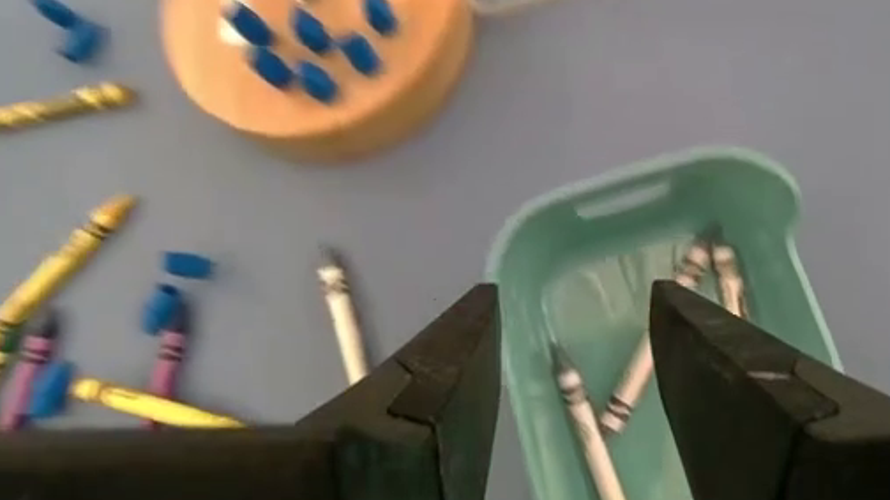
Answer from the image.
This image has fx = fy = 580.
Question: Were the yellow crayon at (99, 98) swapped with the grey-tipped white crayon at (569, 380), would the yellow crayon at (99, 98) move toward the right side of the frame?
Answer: Yes.

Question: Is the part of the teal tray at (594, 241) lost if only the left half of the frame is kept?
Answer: Yes.

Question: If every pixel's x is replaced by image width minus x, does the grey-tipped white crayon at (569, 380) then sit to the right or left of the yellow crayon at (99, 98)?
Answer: Left.

